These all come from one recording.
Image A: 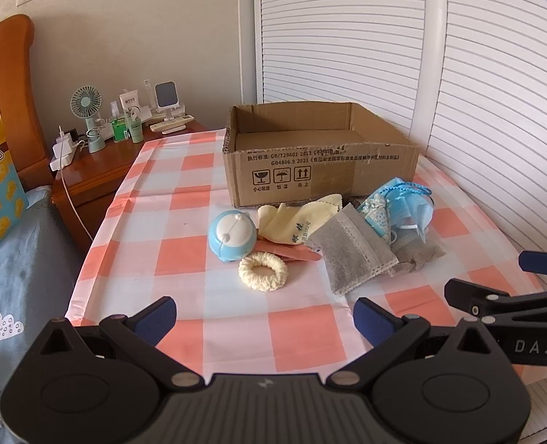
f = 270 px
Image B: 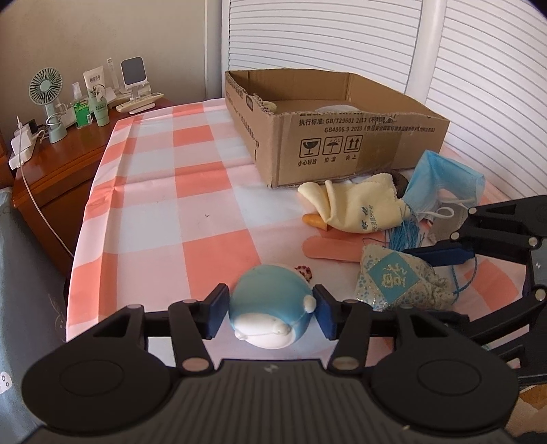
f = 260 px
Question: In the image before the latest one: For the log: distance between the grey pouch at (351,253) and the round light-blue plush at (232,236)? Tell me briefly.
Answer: Roughly 4.3 inches.

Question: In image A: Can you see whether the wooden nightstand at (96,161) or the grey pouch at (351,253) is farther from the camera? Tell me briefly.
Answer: The wooden nightstand sits farther back.

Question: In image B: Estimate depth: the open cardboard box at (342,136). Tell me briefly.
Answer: 8.8 inches.

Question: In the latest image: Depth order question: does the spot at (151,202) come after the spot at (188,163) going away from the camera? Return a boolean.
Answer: False

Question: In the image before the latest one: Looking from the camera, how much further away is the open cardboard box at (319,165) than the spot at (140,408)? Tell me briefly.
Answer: 10.7 inches farther.

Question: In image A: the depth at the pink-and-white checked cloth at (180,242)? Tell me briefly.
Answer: Roughly 11.8 inches.

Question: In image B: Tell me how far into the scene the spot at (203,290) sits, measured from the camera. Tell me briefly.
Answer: It's 6.7 inches away.

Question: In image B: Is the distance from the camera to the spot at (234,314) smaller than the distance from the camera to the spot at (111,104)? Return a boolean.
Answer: True

